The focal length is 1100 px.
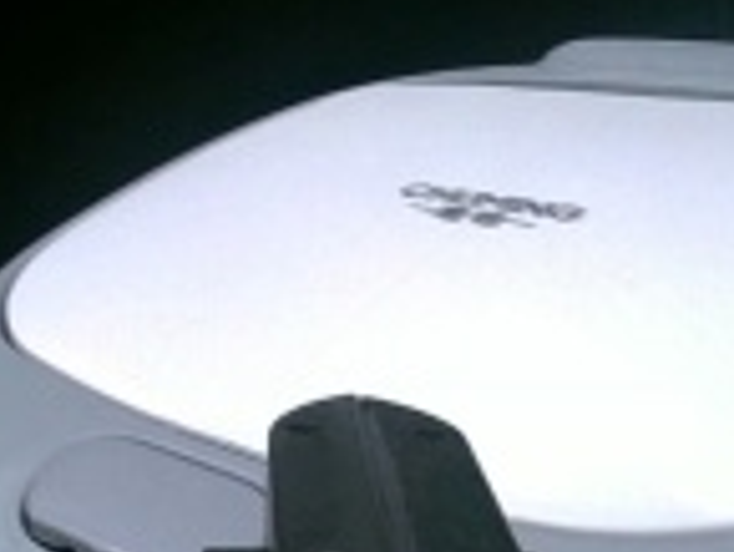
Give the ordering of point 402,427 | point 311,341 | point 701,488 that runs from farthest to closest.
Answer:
point 311,341, point 701,488, point 402,427

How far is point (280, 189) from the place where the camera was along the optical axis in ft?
0.756

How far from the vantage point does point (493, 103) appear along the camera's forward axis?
26.0 centimetres

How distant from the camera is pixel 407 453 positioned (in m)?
0.106

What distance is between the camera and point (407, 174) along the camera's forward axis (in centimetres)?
23.0

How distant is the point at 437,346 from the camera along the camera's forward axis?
17.3cm

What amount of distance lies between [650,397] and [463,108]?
116mm

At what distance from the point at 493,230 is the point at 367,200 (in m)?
0.029

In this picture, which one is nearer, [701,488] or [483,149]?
[701,488]

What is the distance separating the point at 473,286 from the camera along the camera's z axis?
0.188 meters

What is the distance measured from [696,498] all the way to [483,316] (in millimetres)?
51

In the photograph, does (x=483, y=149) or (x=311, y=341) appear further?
(x=483, y=149)

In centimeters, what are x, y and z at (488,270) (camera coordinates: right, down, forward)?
(2.0, 0.0, 19.2)

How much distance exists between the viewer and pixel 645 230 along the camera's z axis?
0.200 m

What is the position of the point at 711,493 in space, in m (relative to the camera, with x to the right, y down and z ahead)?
(0.042, 0.027, 0.139)

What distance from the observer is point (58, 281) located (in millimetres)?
205

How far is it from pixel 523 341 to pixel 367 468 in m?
0.077

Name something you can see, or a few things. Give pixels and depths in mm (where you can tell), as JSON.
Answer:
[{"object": "lid", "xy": [589, 306], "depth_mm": 179}, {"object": "button", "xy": [129, 508]}]
